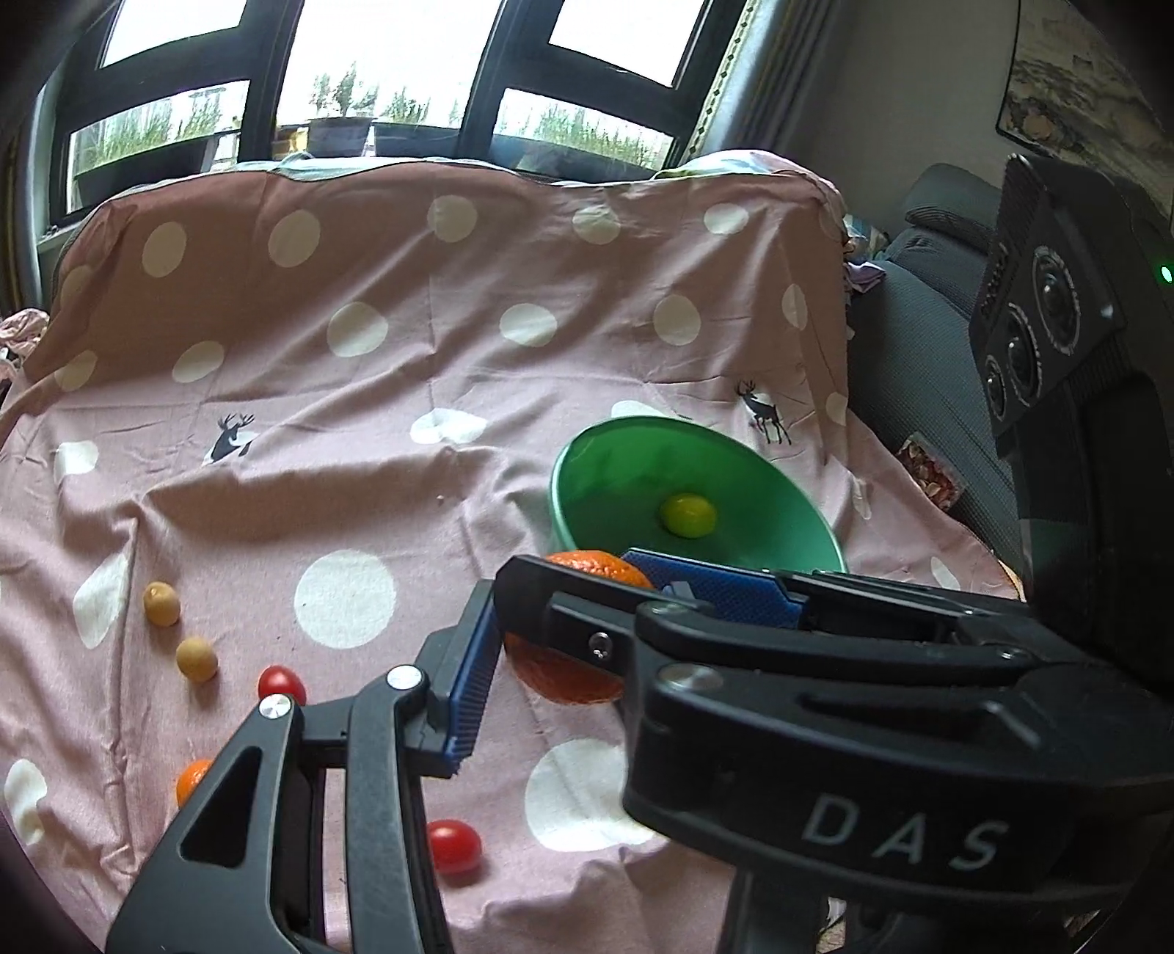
If the photo were rotated 90 degrees clockwise, which would be further left: the red cherry tomato at (279, 680) or the yellow-green fruit at (687, 514)?

the red cherry tomato

Which half of the picture would contain the red cherry tomato at (279, 680), left or right, after a flip that keeps the top and bottom edges where they are?

right

Suppose the image is mirrored so that its left and right trade places. Is the red cherry tomato at (279, 680) then on the right or left side?

right

